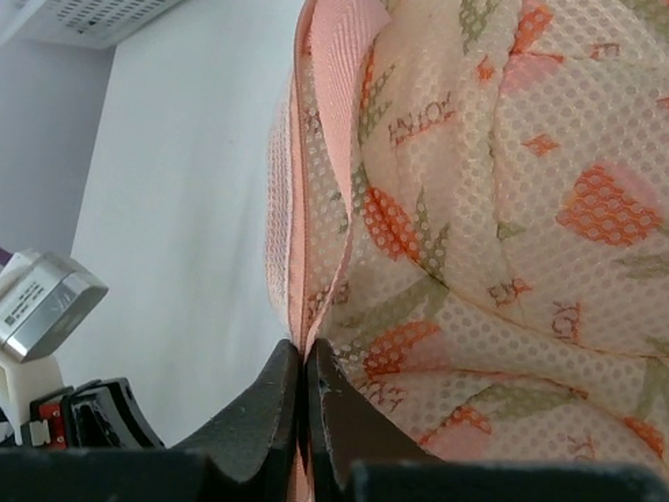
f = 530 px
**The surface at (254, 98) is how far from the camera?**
About 37.1 cm.

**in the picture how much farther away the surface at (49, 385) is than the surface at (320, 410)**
About 12.5 cm.

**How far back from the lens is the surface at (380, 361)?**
About 15.5 cm.

